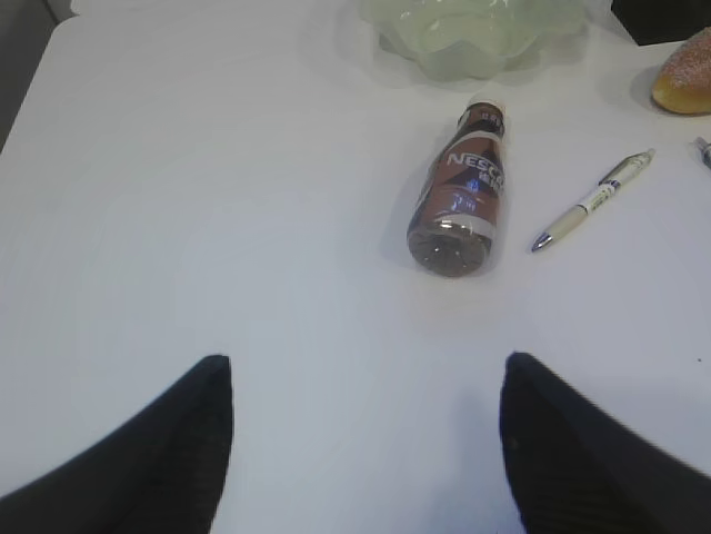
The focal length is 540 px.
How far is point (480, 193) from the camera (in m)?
0.371
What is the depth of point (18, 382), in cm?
37.0
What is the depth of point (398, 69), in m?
0.547
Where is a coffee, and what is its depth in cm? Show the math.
Pixel: (459, 189)
Edge pixels: (427, 176), (501, 201)
Size in pixels = sqrt((501 - 427)^2 + (201 - 176)^2) = 78 px
True size ≈ 5.4 cm
Depth = focal length * true size / size in pixels = 540 * 5.4 / 78 = 37.4 cm
